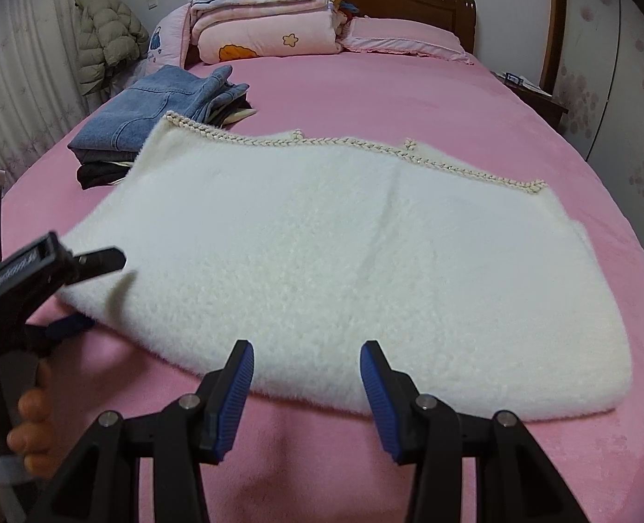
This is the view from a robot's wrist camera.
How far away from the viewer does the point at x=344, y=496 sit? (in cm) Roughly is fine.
13 centimetres
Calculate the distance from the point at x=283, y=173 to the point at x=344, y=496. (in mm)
278 millimetres
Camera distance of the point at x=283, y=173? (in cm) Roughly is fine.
27 centimetres
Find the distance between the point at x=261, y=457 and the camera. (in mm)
143 millimetres
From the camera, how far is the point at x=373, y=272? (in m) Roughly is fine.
0.19 metres
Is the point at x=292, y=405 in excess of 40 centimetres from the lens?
Nope
